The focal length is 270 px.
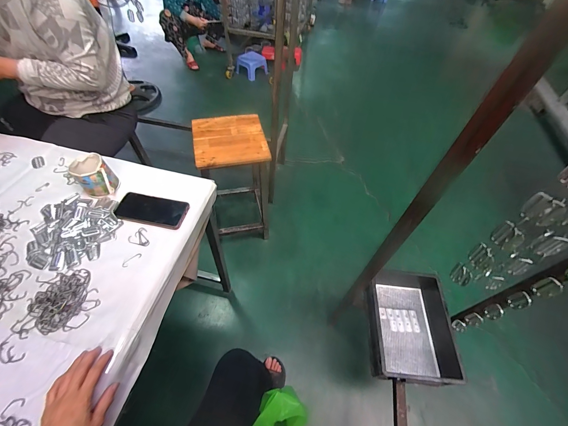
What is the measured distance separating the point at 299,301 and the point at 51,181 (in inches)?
41.98

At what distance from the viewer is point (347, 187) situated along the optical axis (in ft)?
6.030

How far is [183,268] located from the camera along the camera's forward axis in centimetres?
63.8

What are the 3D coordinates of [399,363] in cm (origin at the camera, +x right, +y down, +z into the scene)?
(37.8, 49.3, 87.9)

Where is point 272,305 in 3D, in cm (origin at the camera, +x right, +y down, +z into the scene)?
(-5.6, 45.3, 130.8)

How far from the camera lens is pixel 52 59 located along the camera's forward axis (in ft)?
2.500

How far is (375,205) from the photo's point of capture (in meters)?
1.724

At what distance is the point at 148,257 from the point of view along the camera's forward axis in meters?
0.579

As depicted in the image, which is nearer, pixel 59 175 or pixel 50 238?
pixel 50 238

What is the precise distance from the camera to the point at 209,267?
4.774 ft

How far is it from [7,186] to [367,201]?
164.8cm

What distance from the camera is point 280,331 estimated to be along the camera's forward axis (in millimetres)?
1243

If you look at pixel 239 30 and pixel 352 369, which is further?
pixel 239 30

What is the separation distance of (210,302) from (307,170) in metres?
1.082

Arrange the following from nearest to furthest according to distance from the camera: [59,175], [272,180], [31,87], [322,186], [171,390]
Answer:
1. [59,175]
2. [31,87]
3. [171,390]
4. [272,180]
5. [322,186]

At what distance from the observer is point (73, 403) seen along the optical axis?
38.9cm

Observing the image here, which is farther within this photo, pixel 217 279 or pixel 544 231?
pixel 217 279

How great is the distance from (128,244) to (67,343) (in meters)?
0.203

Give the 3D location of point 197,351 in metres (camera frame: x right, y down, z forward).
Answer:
(-0.377, 0.605, 1.171)

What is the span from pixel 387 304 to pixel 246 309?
64.4 cm

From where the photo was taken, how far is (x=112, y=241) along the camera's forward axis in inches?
23.20

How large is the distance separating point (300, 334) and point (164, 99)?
2.345 metres

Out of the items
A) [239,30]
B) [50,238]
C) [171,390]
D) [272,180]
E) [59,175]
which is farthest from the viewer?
[239,30]
